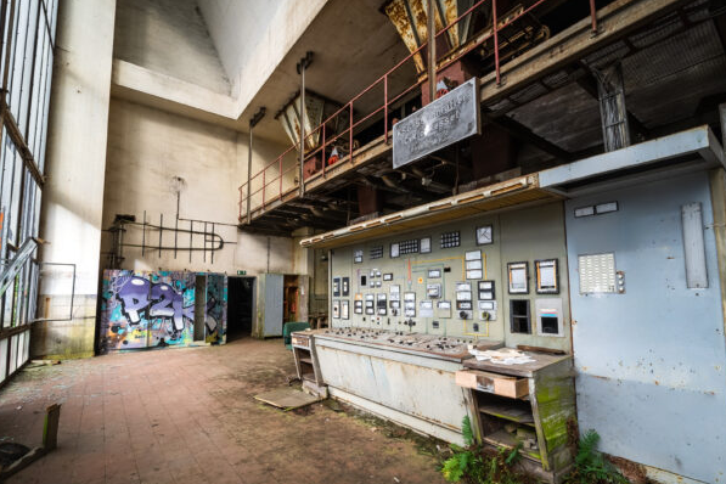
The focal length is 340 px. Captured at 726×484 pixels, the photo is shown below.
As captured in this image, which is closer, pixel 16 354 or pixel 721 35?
pixel 721 35

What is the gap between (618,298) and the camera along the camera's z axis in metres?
3.05

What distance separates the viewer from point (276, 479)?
297 centimetres

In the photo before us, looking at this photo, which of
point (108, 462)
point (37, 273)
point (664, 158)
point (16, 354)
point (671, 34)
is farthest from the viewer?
point (37, 273)

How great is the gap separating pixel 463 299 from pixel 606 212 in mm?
1838

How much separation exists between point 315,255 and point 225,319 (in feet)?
14.0

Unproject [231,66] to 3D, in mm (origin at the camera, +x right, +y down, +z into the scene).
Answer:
(-4807, -6393, 13398)

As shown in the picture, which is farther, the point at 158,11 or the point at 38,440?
the point at 158,11

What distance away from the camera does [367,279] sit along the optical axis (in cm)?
602

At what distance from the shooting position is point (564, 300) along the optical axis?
134 inches

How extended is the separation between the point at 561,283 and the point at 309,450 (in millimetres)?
3218

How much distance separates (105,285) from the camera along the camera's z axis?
9.88m

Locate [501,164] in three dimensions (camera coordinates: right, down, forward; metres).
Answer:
(2.26, -1.21, 5.58)

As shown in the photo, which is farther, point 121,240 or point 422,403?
point 121,240

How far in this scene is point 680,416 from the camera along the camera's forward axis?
259 cm

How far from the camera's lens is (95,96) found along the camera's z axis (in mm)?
10176

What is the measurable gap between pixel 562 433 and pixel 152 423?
4.77 meters

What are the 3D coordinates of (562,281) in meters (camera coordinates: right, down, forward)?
(2.08, 0.43, 3.46)

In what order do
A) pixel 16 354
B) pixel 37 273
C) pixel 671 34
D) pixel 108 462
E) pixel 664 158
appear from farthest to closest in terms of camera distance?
pixel 37 273
pixel 16 354
pixel 671 34
pixel 108 462
pixel 664 158

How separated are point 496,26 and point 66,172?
10643 mm

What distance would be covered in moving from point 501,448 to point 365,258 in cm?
369

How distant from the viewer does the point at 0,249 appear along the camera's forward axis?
5.60 meters

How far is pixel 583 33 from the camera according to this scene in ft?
13.4
